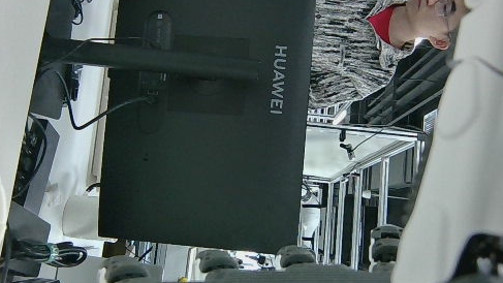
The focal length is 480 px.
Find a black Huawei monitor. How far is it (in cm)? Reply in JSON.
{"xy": [202, 158], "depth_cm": 73.4}
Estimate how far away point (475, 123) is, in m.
0.088
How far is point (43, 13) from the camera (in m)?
0.553
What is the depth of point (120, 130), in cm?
75.1
